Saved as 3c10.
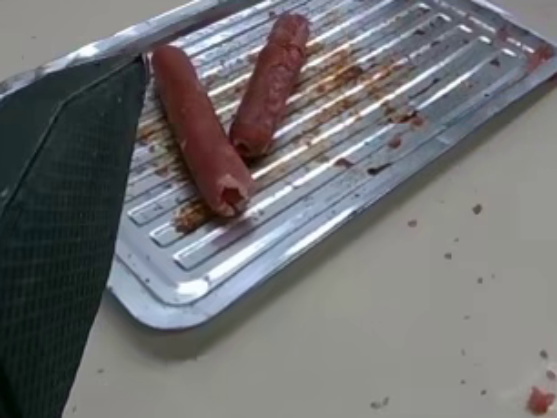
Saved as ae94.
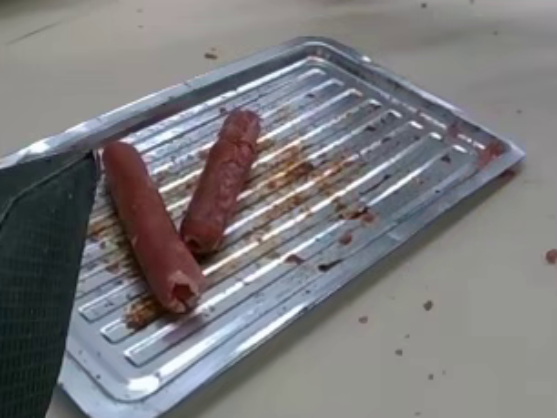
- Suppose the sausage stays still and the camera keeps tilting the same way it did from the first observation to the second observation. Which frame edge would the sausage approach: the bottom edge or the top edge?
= the bottom edge
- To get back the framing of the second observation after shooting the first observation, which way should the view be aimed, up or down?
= up
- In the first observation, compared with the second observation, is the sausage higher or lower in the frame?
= higher
